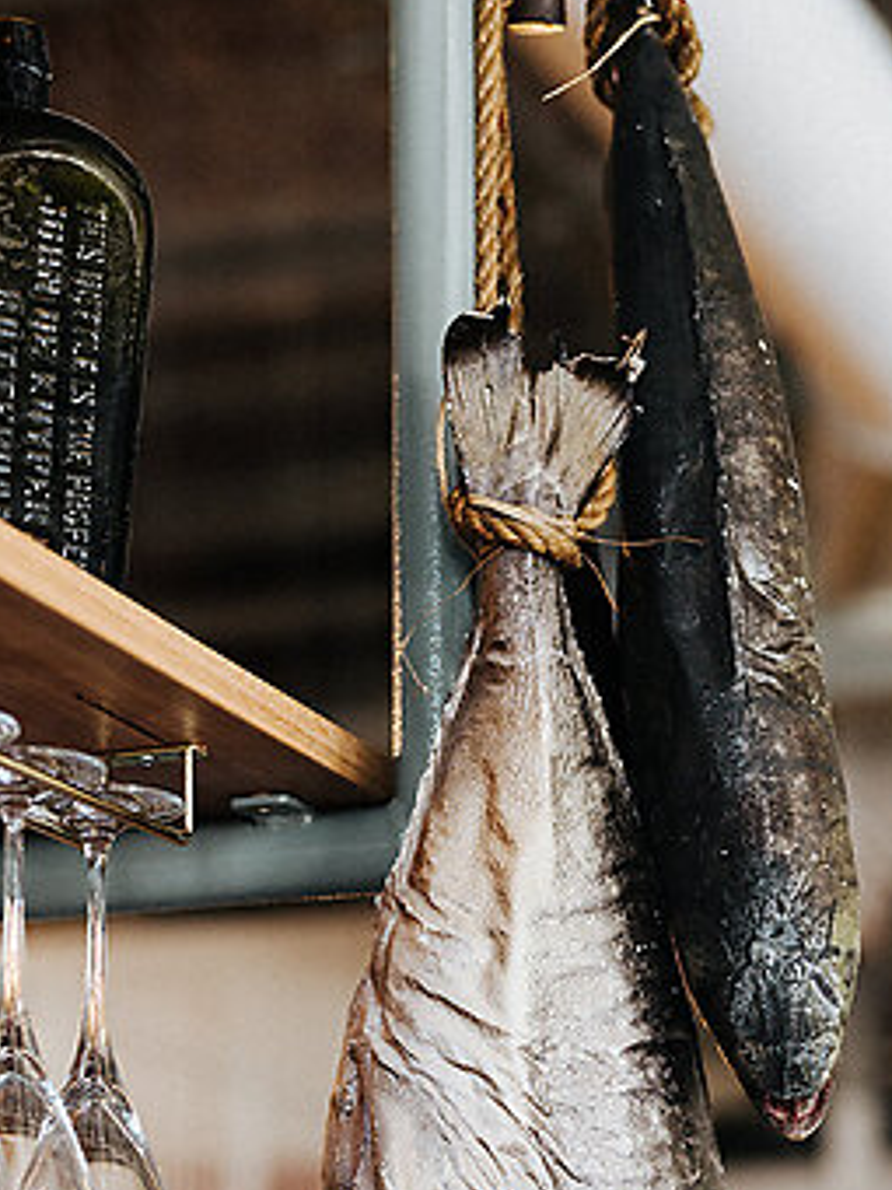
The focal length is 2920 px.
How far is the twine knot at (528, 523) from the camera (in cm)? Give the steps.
Edges: (447, 518), (617, 495)
True size ≈ 6.6 cm
Apparent size = √((617 - 447)² + (518 - 495)²) = 172 px
Depth = focal length × true size / apparent size = 2920 × 6.6 / 172 = 112.0 cm
